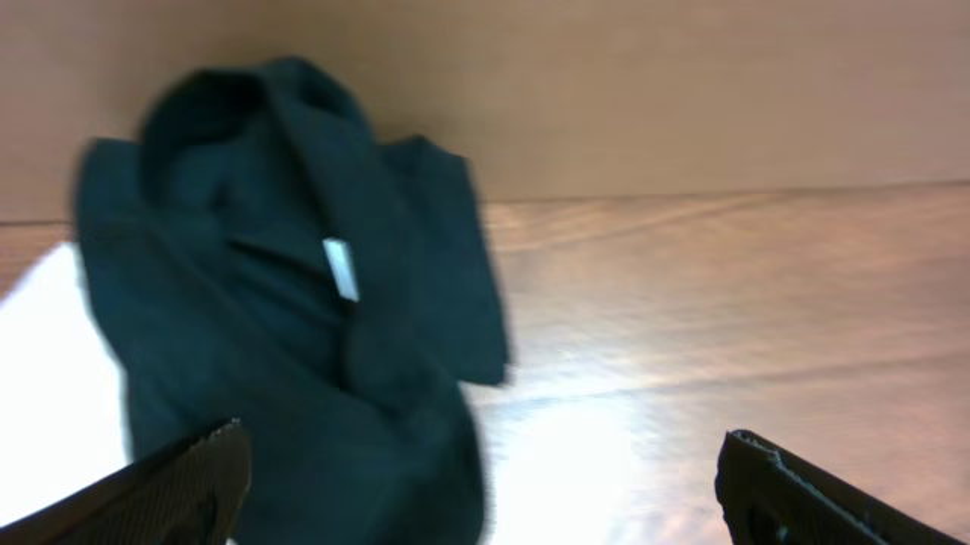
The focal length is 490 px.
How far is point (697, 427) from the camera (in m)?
0.374
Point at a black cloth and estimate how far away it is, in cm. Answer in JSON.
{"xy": [258, 174], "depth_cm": 23.6}
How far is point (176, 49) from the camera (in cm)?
22.4
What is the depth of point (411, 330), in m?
0.233
